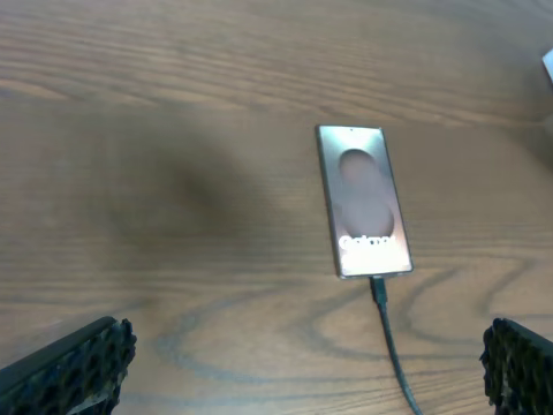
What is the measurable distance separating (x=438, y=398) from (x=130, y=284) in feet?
0.914

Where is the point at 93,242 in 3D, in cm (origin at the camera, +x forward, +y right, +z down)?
(30.1, -14.0, 2.7)

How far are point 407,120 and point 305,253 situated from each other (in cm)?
21.6

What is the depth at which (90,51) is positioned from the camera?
1.196 ft

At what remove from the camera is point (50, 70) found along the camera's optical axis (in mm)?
347

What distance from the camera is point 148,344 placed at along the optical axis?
28.3 cm

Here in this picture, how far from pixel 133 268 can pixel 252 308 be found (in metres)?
0.099

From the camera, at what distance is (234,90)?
38.8cm

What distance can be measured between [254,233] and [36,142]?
0.628 ft

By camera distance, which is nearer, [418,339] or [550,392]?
[550,392]

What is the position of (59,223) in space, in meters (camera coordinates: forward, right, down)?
(0.301, -0.166, 0.012)

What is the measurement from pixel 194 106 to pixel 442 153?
28.5 cm

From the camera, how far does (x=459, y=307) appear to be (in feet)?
1.174

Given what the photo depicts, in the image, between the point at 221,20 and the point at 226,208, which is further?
the point at 221,20

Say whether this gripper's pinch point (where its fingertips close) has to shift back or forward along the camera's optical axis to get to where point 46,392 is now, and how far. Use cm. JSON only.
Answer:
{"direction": "back", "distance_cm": 2.2}

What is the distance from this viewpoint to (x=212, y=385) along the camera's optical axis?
28.3 centimetres

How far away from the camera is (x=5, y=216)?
0.294 m

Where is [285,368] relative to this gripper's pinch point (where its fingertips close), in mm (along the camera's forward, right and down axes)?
(204, 0, 95)

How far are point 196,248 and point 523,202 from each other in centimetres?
38.9

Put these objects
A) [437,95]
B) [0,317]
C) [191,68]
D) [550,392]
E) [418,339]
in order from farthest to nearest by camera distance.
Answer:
[437,95] → [191,68] → [418,339] → [0,317] → [550,392]

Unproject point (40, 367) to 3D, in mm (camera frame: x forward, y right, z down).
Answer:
(72, -43, 29)

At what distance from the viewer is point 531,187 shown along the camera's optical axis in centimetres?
44.8

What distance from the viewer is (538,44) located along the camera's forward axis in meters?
0.577

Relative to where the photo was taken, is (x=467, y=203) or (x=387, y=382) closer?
(x=387, y=382)

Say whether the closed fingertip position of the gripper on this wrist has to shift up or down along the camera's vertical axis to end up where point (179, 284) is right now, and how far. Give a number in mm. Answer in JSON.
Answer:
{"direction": "down", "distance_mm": 27}

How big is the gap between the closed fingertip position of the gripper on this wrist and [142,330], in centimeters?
22.6

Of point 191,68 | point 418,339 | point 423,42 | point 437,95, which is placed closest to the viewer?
point 418,339
